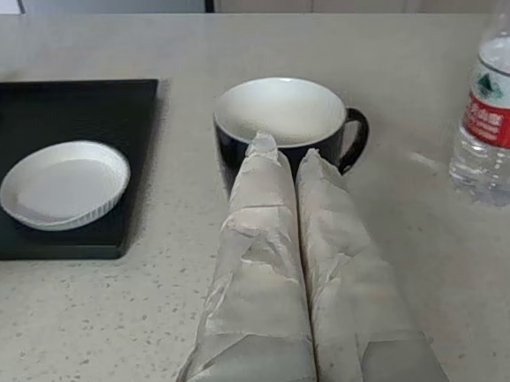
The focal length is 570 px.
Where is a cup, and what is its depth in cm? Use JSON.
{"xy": [290, 108], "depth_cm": 44.5}
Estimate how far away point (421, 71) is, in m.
0.599
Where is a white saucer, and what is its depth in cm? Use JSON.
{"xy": [63, 187], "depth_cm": 47.0}
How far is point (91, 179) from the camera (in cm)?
47.7
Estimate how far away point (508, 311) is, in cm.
37.7
